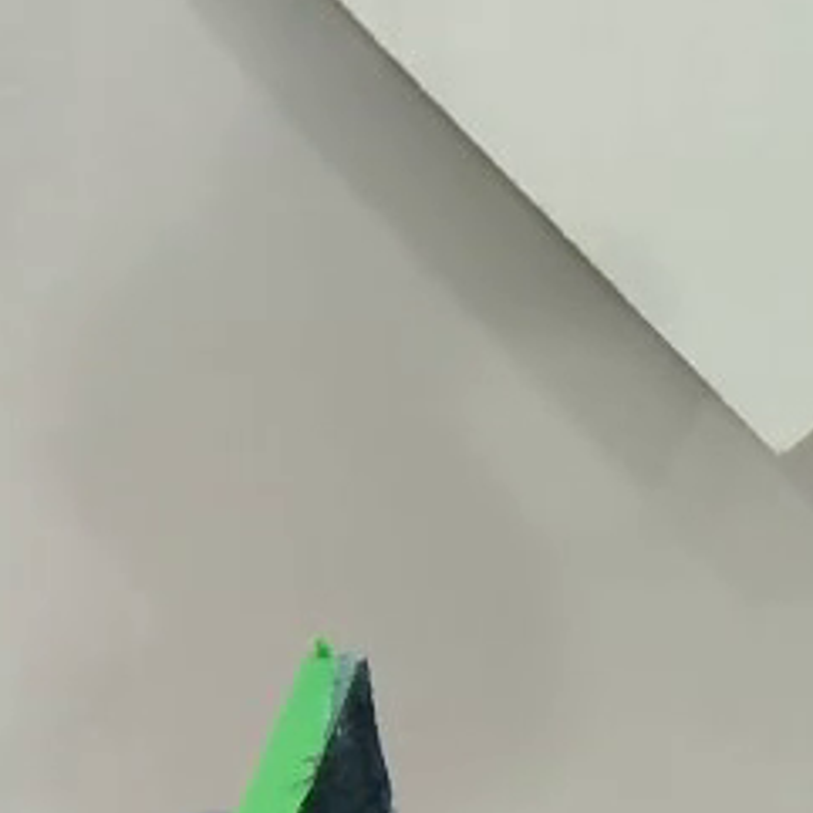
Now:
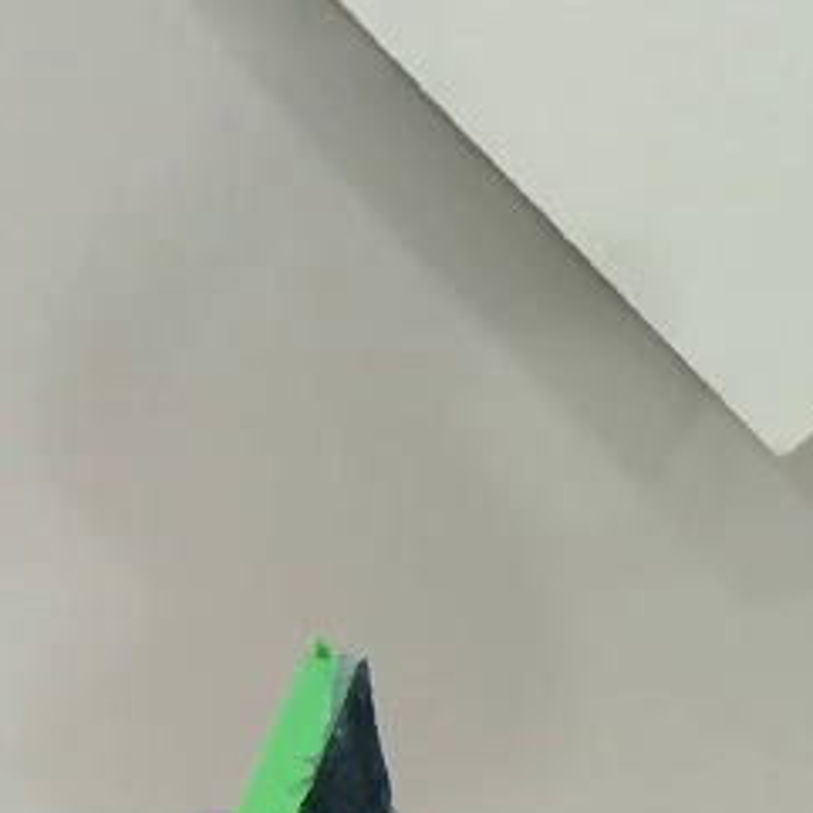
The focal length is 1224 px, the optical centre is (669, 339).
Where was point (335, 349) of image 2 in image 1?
[334, 348]
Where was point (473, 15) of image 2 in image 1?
[472, 14]
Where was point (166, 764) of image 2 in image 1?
[166, 763]
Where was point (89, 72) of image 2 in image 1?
[89, 72]
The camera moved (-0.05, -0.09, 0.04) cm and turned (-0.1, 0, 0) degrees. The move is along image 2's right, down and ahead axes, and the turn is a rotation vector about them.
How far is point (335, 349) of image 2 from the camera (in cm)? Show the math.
Same point in image 1: (334, 348)
Lens distortion: too large to triangulate
Depth ≈ 44.4 cm
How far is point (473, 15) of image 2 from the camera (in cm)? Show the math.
Same point in image 1: (472, 14)
Lens distortion: too large to triangulate
Depth ≈ 40.2 cm
